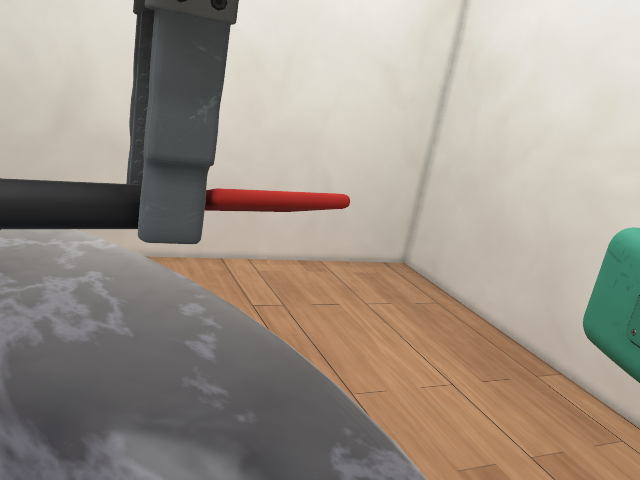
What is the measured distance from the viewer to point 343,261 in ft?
9.51

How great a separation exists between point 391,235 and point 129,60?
1.56 m

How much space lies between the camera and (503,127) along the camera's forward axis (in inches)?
95.02

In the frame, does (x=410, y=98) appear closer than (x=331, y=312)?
No

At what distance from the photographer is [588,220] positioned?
78.99 inches

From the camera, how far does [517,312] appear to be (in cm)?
229.9

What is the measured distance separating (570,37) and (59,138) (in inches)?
80.37

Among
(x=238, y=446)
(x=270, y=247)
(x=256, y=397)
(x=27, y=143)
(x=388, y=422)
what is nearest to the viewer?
(x=238, y=446)

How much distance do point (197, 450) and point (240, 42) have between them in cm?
228.5

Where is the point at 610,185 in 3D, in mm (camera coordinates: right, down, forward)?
(1030, -193, 1931)

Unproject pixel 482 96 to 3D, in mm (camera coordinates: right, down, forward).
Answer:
(758, -670, 2543)

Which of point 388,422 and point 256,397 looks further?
point 388,422

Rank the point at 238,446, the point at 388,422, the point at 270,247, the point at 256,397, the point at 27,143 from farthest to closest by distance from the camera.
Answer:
the point at 270,247 → the point at 27,143 → the point at 388,422 → the point at 256,397 → the point at 238,446

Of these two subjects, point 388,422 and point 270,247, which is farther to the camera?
point 270,247

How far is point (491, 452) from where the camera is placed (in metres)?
1.53

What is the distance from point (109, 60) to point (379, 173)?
1363 mm

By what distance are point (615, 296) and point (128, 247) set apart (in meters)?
2.28

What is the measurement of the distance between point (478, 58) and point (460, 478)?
6.316 feet

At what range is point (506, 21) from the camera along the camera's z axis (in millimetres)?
2422

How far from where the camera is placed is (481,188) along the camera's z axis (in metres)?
2.52

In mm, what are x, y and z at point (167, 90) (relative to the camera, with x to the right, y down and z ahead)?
(-46, -45, 165)

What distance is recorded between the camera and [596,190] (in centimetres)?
198.1

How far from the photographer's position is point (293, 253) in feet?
9.06
